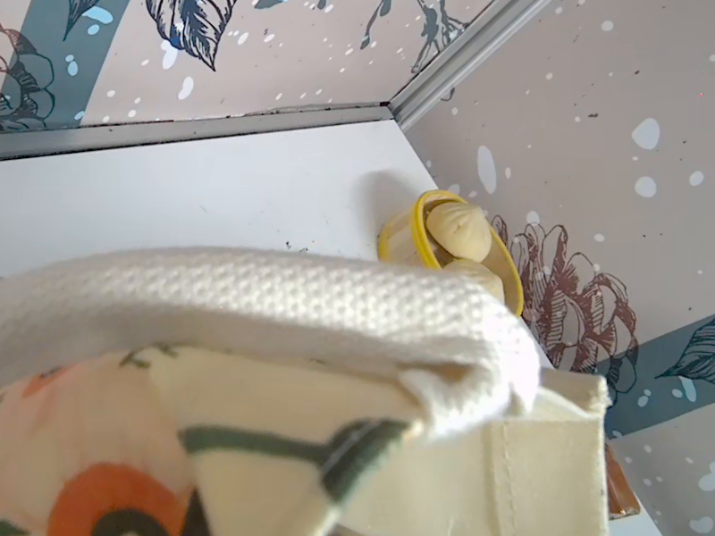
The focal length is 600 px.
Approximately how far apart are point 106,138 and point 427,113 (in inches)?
22.50

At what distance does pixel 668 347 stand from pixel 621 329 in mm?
52

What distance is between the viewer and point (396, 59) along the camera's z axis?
2.779 ft

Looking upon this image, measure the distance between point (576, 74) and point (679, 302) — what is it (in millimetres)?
291

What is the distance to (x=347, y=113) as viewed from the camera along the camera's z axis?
2.836ft

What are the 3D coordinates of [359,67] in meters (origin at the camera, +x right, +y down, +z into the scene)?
(0.000, -0.255, 0.805)

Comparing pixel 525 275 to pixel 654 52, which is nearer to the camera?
pixel 654 52

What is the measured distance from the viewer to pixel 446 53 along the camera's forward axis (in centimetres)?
91.1

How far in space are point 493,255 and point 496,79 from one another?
0.271 m

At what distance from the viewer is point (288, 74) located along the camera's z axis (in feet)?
2.314

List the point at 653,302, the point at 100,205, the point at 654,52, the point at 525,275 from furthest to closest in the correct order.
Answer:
1. the point at 525,275
2. the point at 653,302
3. the point at 654,52
4. the point at 100,205

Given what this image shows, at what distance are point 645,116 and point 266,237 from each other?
50.7 centimetres

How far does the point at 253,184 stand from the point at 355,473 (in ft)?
1.842

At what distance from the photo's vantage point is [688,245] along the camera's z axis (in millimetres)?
831

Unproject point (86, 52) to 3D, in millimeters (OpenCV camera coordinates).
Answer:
(-228, -169, 456)

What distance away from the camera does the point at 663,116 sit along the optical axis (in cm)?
80.6

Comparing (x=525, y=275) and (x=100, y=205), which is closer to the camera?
(x=100, y=205)

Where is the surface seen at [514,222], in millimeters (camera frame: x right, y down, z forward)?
(216, -68, 943)

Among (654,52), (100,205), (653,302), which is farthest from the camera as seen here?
(653,302)

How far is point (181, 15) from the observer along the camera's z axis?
49.6cm

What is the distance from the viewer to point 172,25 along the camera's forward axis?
0.499 metres

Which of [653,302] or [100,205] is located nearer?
[100,205]

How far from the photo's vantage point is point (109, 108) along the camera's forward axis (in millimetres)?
532
